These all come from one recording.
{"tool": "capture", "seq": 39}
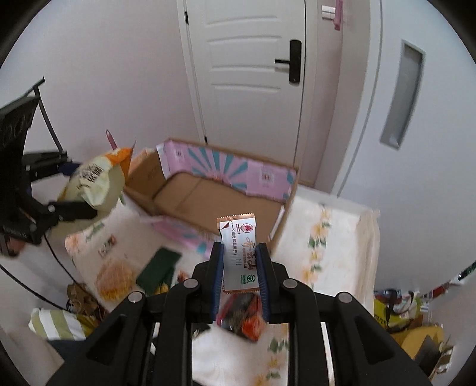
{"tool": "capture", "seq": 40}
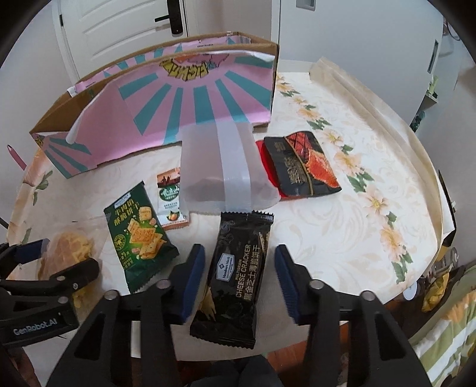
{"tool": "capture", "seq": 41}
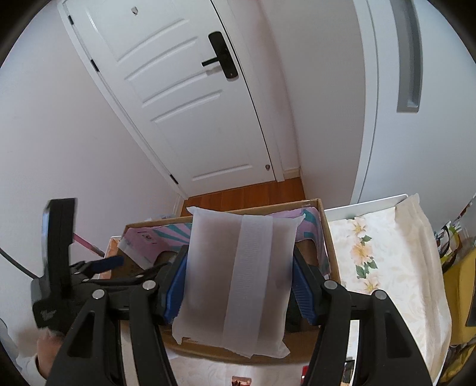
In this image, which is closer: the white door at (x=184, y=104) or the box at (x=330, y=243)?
the box
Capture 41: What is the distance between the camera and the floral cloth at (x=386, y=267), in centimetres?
approximately 19 cm
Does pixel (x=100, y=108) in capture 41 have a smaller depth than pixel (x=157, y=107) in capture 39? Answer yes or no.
yes
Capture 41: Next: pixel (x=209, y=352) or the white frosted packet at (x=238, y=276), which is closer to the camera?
the white frosted packet at (x=238, y=276)
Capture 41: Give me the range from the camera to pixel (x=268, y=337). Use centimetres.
approximately 8 cm
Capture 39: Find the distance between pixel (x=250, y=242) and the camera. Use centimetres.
approximately 12 cm
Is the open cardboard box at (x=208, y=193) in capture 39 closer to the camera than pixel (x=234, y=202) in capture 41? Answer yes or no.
yes
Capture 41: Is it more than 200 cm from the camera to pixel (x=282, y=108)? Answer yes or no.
no
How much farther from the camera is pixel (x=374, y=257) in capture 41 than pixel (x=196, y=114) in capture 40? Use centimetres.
4 cm
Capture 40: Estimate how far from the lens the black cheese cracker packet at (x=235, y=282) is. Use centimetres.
approximately 11 cm
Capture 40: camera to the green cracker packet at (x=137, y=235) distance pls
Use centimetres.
approximately 13 cm
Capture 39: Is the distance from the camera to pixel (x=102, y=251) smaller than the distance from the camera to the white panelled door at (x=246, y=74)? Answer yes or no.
yes
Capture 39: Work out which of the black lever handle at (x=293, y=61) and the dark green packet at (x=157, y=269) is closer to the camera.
the dark green packet
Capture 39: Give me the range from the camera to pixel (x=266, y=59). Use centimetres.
approximately 80 cm
